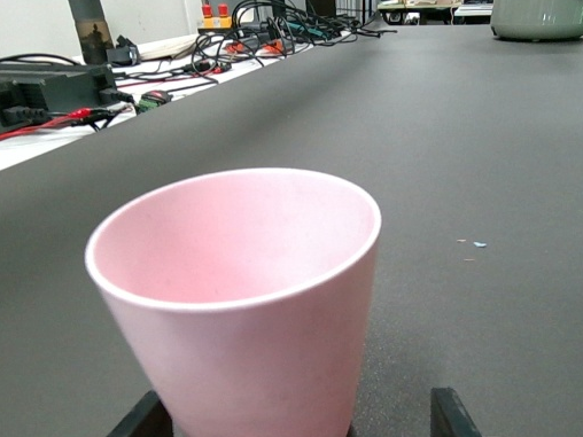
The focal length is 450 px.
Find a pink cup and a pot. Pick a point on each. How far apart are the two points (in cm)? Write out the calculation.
Pink cup: pixel (232, 275), depth ≈ 15.6 cm
Pot: pixel (538, 5), depth ≈ 102.0 cm
Offset in the image plane ≈ 77.4 cm
Depth offset = 102.0 - 15.6 = 86.4 cm
Distance = √(offset in the image plane² + depth offset²) = √(77.4² + 86.4²) = 116.0 cm
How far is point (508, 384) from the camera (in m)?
0.17
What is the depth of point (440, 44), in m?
1.11
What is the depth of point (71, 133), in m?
0.53
